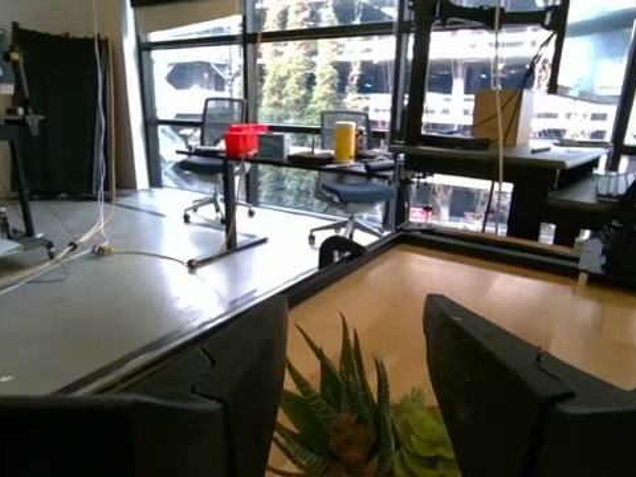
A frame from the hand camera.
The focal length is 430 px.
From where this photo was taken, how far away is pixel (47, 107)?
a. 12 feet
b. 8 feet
a
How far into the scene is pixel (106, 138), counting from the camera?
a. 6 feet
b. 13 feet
b
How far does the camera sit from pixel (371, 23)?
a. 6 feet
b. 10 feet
b
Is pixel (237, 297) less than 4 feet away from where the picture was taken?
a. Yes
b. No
b
